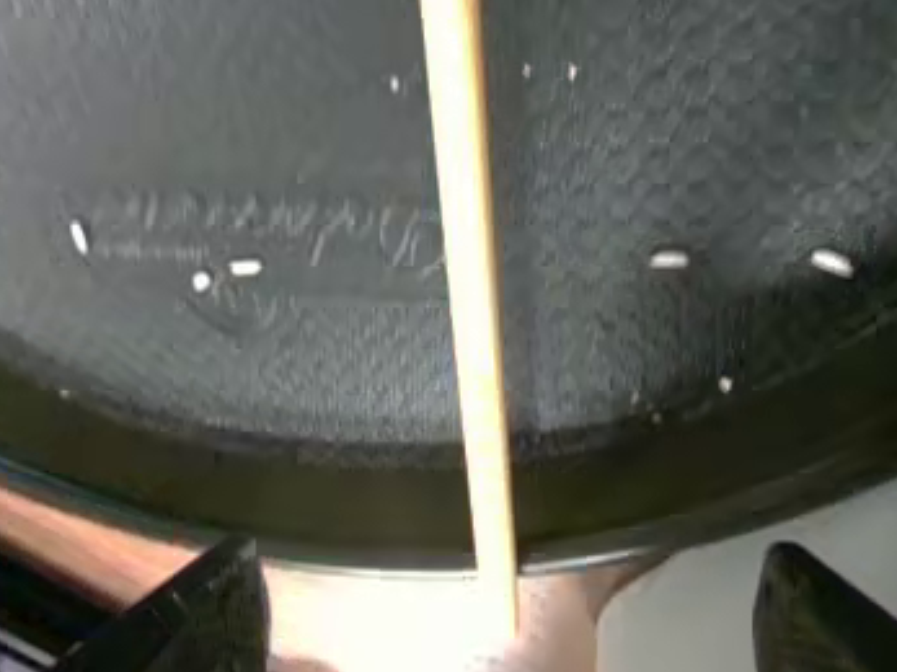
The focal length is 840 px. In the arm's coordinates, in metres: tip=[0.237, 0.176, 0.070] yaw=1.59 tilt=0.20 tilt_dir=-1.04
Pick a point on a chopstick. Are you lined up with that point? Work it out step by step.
Chopstick: at (466, 109)
Spot straight below the gripper: (569, 260)
Error right in the image ≈ -0.013 m
Error up in the image ≈ 0.038 m
Image right, in the arm's axes = (cos(yaw), sin(yaw)) = (cos(1.59), sin(1.59)) = (-0.019, 1.000)
Image up, in the arm's axes = (-sin(yaw), cos(yaw)) = (-1.000, -0.019)
Move = error right · image right + error up · image up = -0.013 · (-0.019, 1.000) + 0.038 · (-1.000, -0.019) = (-0.038, -0.014) m
New position = tip + move = (0.237, 0.176) + (-0.038, -0.014) = (0.199, 0.162) m
Distance to move = √((-0.038)² + (-0.014)²) = 0.040 m
Lined up (within 0.02 m)? 0.040 ≥ 0.02, so no
